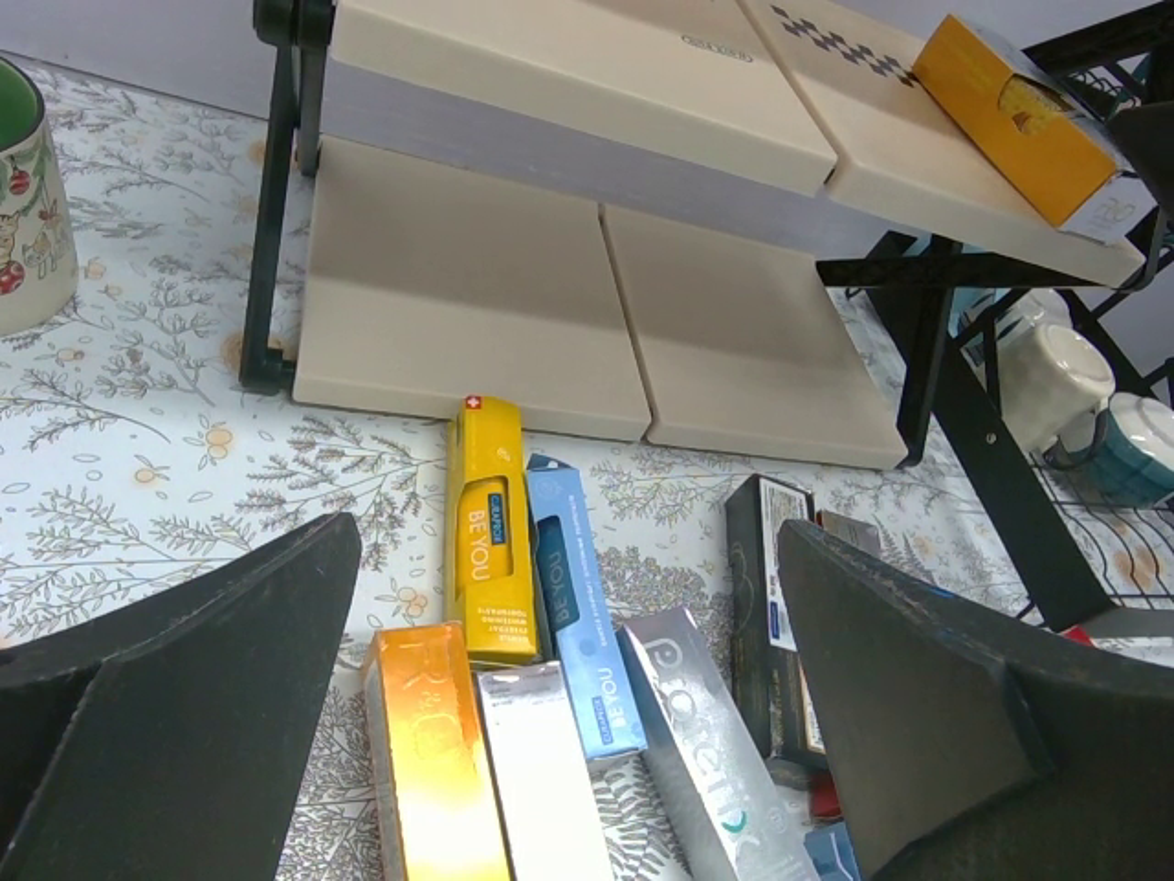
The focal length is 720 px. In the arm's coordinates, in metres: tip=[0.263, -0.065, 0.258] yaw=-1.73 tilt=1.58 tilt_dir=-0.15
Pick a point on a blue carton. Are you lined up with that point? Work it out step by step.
Blue carton: pixel (609, 725)
Spot straight below the gripper: (382, 787)
Offset right in the image ≈ 0.100 m
Offset up in the image ≈ 0.037 m
Image right, in the arm's axes = (cos(yaw), sin(yaw)) = (cos(-1.73), sin(-1.73)) = (-0.159, -0.987)
Image up, in the arm's axes = (-sin(yaw), cos(yaw)) = (0.987, -0.159)
Move = offset right × image right + offset up × image up = 0.100 × (-0.159, -0.987) + 0.037 × (0.987, -0.159) = (0.021, -0.105) m
Goal = tip + move = (0.263, -0.065) + (0.021, -0.105) = (0.284, -0.170) m
Length of the move = √(0.021² + (-0.105)²) = 0.107 m
Lined up (within 0.02 m)? 0.107 ≥ 0.02, so no
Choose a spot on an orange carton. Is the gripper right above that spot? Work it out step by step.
Orange carton: pixel (433, 784)
Spot straight below the gripper: (382, 787)
Offset right in the image ≈ 0.018 m
Offset up in the image ≈ 0.000 m
Image right, in the arm's axes = (cos(yaw), sin(yaw)) = (cos(-1.73), sin(-1.73)) = (-0.159, -0.987)
Image up, in the arm's axes = (-sin(yaw), cos(yaw)) = (0.987, -0.159)
Move = offset right × image right + offset up × image up = 0.018 × (-0.159, -0.987) + 0.000 × (0.987, -0.159) = (-0.003, -0.018) m
Goal = tip + move = (0.263, -0.065) + (-0.003, -0.018) = (0.260, -0.083) m
Length of the move = √((-0.003)² + (-0.018)²) = 0.018 m
Lined up (within 0.02 m)? 0.018 < 0.02, so yes
